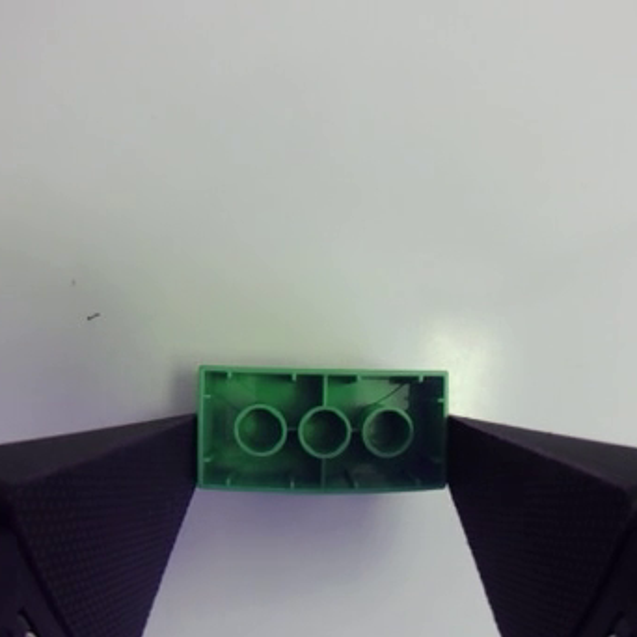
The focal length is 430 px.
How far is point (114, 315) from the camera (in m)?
0.125
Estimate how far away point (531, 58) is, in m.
0.171
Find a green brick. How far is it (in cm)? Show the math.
Position in the image: (310, 431)
Endpoints: (200, 427), (444, 433)
Size in the image = √((444 − 200)² + (433 − 427)²) = 244 px
True size ≈ 6.4 cm
Depth = focal length × true size ÷ size in the image = 430 × 6.4 ÷ 244 = 11.3 cm
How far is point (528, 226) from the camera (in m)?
0.151
